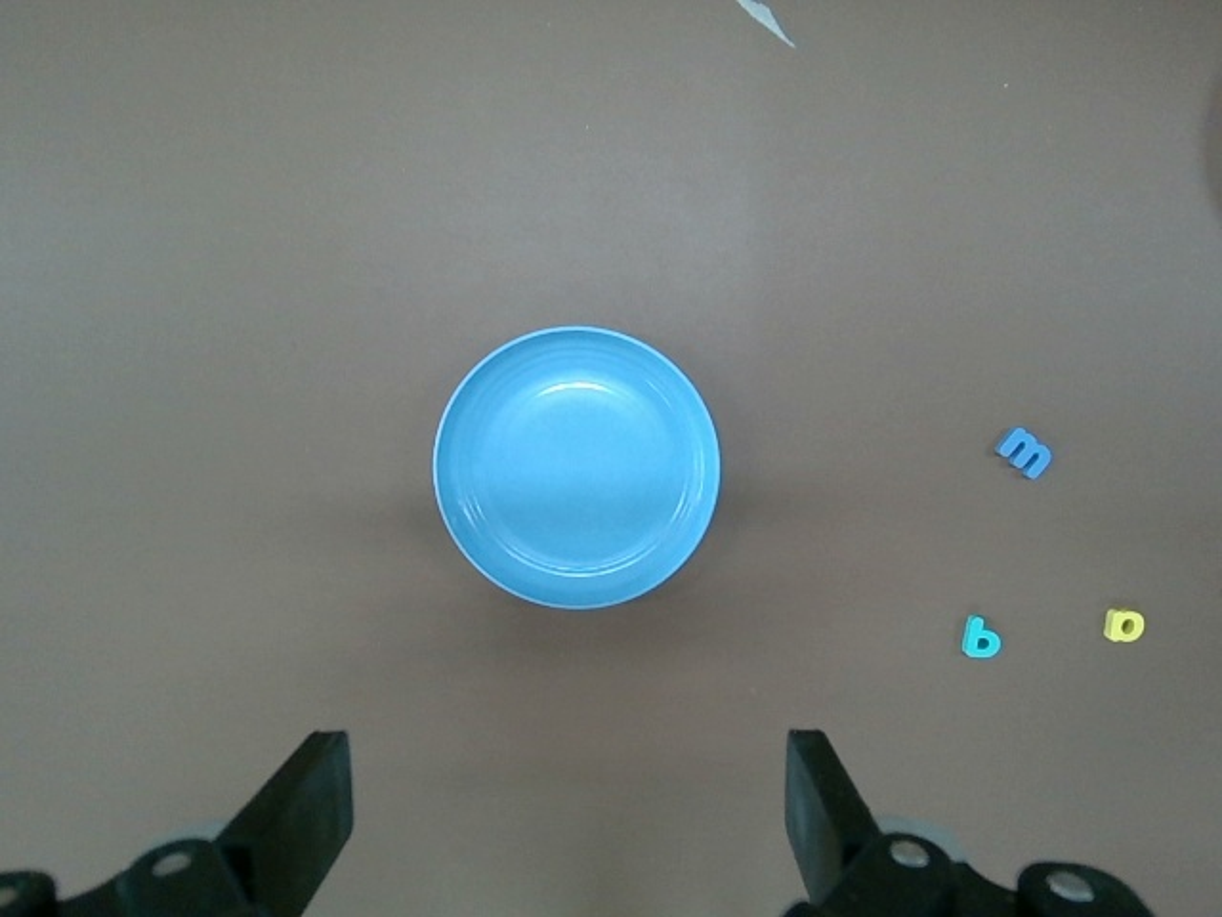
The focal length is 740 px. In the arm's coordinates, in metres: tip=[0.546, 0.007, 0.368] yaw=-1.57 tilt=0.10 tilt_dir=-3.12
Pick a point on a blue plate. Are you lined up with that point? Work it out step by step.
Blue plate: pixel (575, 453)
Going straight down, the gripper lands at: (601, 455)
Gap right in the picture ≈ -0.018 m
Gap up in the picture ≈ 0.002 m
Picture right, in the arm's axes = (cos(yaw), sin(yaw)) = (cos(-1.57), sin(-1.57)) = (0.001, -1.000)
Picture up, in the arm's axes = (-sin(yaw), cos(yaw)) = (1.000, 0.001)
Move = gap right · picture right + gap up · picture up = -0.018 · (0.001, -1.000) + 0.002 · (1.000, 0.001) = (0.002, 0.018) m
New position = tip + move = (0.546, 0.007) + (0.002, 0.018) = (0.548, 0.025) m
Distance to move = √(0.002² + 0.018²) = 0.018 m
Lined up (within 0.02 m)? 0.018 < 0.02, so yes
